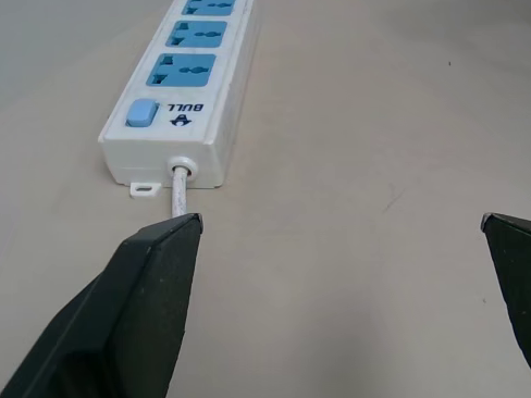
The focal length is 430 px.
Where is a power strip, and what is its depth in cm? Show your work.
Location: (175, 114)
Endpoints: (131, 79), (240, 103)
Size in pixels = √((240 - 131)² + (103 - 79)²) = 112 px
Actual size ≈ 6.1 cm
Distance = focal length · actual size / size in pixels = 430 · 6.1 / 112 = 23.4 cm
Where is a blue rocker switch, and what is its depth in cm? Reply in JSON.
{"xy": [141, 112], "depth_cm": 20.8}
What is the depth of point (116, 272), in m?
0.069
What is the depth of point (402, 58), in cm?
30.4
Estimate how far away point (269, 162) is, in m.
0.238
